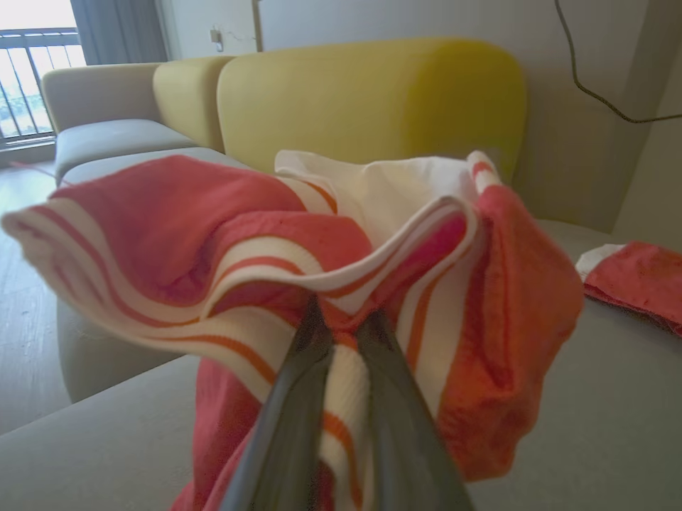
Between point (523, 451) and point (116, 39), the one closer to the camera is point (523, 451).
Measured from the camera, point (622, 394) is 29 cm away.
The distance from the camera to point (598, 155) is 67 cm.
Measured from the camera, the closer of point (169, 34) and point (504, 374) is point (504, 374).
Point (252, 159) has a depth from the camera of 125 cm.
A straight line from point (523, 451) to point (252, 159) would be 120 cm long.
